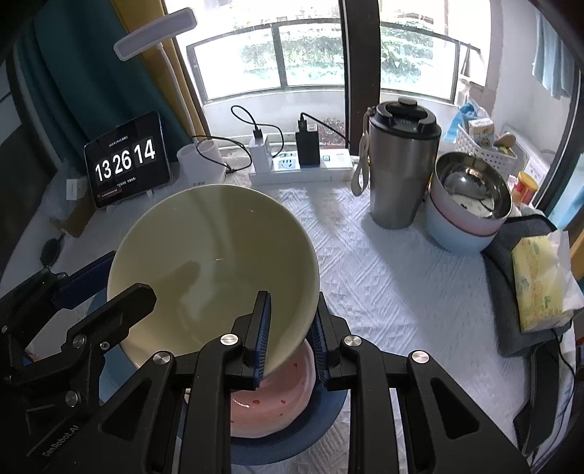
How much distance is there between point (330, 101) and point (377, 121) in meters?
1.69

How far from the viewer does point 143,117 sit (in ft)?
1.20

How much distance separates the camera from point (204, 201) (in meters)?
0.14

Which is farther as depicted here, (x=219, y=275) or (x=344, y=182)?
(x=344, y=182)

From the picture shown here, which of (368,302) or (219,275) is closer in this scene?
(219,275)

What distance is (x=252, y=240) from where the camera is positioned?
14.8 cm

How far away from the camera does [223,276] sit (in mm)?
156

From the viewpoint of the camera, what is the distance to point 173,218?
5.30 inches

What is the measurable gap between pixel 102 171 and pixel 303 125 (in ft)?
1.59

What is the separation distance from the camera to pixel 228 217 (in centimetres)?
14.6

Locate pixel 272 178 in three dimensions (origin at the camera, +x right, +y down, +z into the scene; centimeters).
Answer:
(-2.9, -10.7, 38.8)

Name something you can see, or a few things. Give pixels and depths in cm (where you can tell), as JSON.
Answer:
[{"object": "tissue pack", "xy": [540, 281]}, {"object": "white cup holder", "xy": [201, 160], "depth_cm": 39.4}, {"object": "white tablecloth", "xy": [383, 277], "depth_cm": 25.8}, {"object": "steel thermos", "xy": [400, 164], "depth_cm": 21.8}, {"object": "large cream bowl", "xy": [212, 263], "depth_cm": 15.7}, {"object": "clock tablet", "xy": [126, 159], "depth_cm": 39.4}]

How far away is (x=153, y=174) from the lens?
16.48 inches

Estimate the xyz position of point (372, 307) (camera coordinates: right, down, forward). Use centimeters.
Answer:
(9.6, 8.0, 23.6)

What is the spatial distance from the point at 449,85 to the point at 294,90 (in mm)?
1416

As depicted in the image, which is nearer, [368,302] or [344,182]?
[368,302]

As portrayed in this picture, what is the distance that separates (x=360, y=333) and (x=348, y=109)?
0.48 meters

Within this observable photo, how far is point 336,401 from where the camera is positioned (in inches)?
4.74
